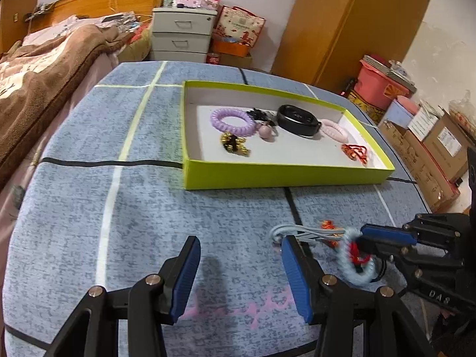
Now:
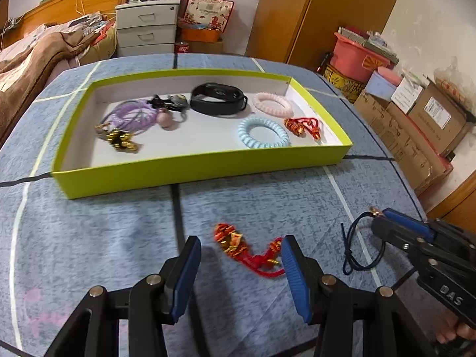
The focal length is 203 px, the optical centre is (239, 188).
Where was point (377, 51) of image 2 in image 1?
[398, 81]
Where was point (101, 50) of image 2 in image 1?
[136, 50]
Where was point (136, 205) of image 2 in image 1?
[260, 202]
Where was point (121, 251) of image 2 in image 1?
[255, 239]
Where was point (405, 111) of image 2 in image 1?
[420, 139]
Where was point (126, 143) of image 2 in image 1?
[240, 146]
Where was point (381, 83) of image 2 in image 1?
[400, 112]
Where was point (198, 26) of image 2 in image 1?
[229, 39]
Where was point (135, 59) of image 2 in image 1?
[203, 66]
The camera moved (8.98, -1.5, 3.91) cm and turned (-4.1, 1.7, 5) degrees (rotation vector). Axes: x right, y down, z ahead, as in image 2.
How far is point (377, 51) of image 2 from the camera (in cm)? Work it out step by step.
Same point in image 1: (398, 81)
Lens distortion: too large to triangulate
Estimated depth ~ 66.7 cm
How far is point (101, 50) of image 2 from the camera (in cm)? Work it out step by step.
Same point in image 1: (136, 50)
Lens distortion: too large to triangulate
Estimated depth ~ 70.4 cm
